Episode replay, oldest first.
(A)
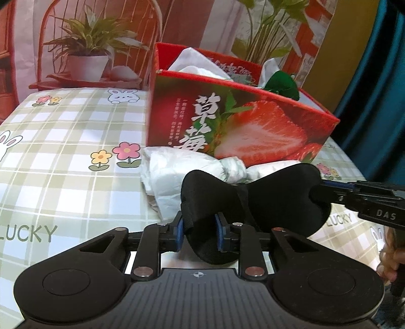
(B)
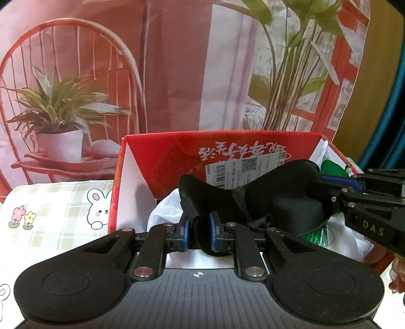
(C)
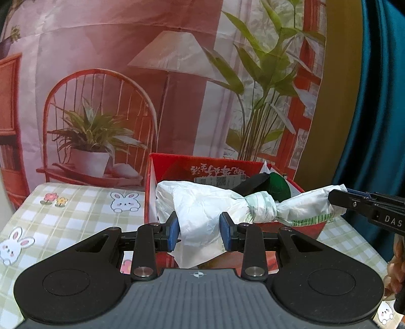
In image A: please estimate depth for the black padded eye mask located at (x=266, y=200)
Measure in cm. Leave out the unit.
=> 18.3
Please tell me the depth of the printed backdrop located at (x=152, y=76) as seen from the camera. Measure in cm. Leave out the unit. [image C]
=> 44.8
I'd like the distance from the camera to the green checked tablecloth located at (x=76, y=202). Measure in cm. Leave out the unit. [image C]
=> 37.1
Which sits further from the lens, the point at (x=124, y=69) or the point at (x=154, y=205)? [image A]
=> point at (x=124, y=69)
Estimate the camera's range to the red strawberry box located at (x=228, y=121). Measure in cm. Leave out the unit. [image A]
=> 21.0
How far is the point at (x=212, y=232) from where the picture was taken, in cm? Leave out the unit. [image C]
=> 14.5
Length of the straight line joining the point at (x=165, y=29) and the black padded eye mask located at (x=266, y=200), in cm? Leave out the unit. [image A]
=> 48.0
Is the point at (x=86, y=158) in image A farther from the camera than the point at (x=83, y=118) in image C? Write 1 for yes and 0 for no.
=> 0
